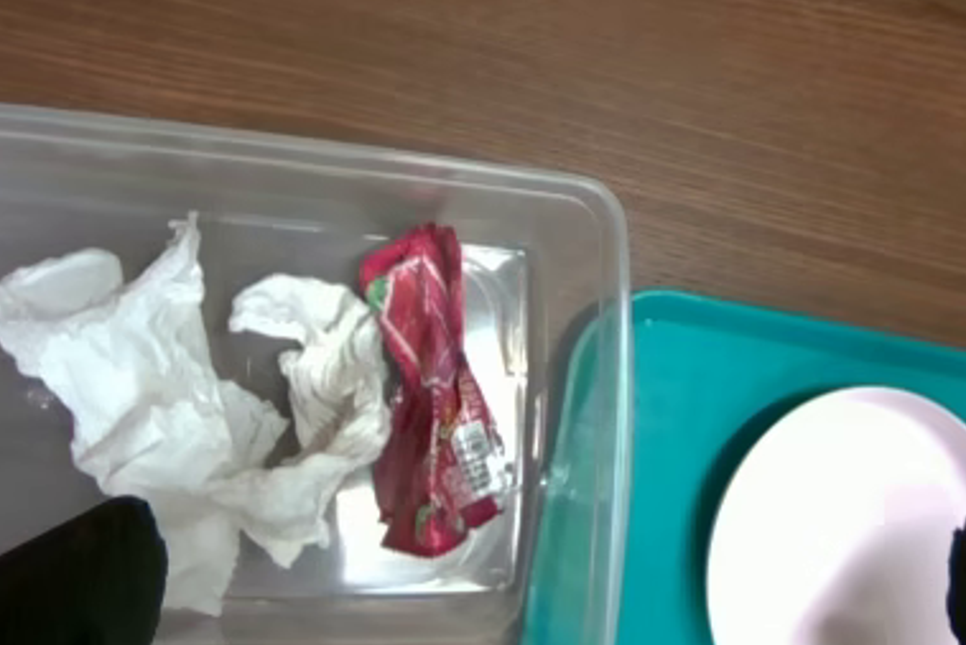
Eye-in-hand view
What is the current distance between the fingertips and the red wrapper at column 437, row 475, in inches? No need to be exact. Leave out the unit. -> 10
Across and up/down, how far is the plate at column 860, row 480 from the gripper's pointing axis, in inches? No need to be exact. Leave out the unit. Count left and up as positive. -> -6, -9
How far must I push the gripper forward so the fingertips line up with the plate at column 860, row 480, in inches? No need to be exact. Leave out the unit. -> 10
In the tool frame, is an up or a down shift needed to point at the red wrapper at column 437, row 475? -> down
